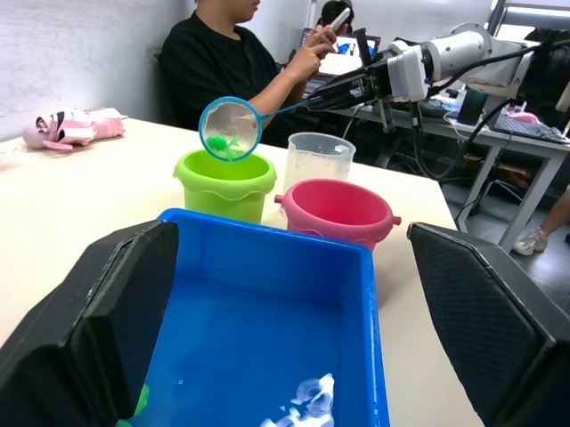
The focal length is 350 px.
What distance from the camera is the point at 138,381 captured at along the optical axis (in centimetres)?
7.1

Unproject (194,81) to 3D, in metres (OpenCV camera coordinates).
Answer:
(-0.229, -0.344, 0.907)

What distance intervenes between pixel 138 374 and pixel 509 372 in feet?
0.231

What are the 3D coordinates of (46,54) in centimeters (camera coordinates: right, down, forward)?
(-44.9, -30.2, 65.8)

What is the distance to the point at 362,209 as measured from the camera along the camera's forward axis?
0.423 m

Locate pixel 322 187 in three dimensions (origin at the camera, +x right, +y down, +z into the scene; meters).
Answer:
(0.048, -0.030, 0.415)

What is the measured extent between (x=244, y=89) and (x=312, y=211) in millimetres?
696

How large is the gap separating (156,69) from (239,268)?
820 millimetres

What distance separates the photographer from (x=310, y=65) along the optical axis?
0.905 m

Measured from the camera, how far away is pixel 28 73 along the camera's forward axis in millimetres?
631

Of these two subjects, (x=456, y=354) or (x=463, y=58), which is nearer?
(x=456, y=354)

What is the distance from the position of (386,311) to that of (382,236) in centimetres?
8.4

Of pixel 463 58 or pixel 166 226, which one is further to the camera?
pixel 463 58

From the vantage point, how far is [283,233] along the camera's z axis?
1.060ft

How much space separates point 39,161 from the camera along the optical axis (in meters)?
0.606

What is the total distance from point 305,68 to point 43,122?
23.85 inches

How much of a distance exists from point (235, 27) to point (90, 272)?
3.715 feet

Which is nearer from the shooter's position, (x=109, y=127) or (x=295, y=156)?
(x=295, y=156)

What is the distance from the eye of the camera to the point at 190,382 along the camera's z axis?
25.5cm

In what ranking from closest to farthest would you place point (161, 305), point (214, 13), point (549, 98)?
point (161, 305) → point (549, 98) → point (214, 13)

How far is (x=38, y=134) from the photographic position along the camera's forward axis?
0.610 meters

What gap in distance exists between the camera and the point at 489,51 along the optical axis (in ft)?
1.250

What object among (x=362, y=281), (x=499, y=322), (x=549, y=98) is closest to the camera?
(x=499, y=322)
